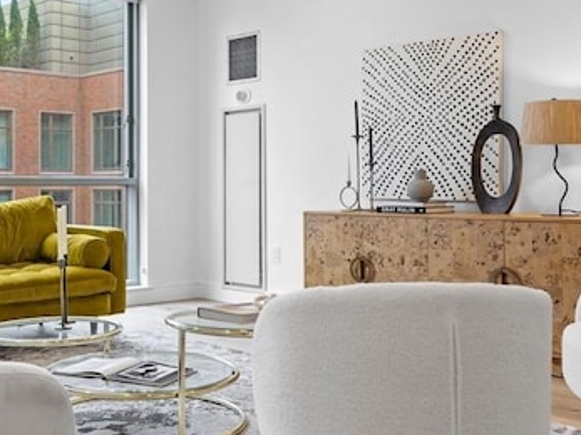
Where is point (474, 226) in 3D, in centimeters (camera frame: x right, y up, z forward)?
(94, -4, 452)

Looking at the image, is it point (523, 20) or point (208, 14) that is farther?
point (208, 14)

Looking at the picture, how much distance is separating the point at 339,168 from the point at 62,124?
2065mm

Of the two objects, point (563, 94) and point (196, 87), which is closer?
point (563, 94)

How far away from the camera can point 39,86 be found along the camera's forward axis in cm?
599

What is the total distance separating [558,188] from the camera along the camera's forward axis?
476 centimetres

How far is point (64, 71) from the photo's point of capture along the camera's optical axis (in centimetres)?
617

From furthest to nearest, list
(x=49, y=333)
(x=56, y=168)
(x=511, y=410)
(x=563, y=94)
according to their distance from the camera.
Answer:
(x=56, y=168), (x=563, y=94), (x=49, y=333), (x=511, y=410)

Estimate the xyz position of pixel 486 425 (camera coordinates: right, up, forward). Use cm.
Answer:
(37, -39, 168)

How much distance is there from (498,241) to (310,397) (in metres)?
2.91

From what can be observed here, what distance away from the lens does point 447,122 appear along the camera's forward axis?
5163mm

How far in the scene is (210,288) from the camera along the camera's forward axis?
6.77 metres

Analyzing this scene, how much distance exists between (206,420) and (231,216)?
3.44 m

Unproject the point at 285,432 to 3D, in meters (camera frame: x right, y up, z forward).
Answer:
(-0.01, -0.44, 1.76)

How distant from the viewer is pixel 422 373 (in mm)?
1642

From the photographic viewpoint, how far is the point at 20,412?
169 centimetres

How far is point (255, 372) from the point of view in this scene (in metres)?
1.79

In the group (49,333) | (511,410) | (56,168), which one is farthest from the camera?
(56,168)

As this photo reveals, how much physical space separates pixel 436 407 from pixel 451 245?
3.01 m

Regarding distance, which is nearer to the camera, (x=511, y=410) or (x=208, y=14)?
(x=511, y=410)

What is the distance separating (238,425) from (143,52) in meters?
4.02

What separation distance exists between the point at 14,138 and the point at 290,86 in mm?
1996

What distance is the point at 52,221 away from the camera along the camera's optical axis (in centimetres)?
514
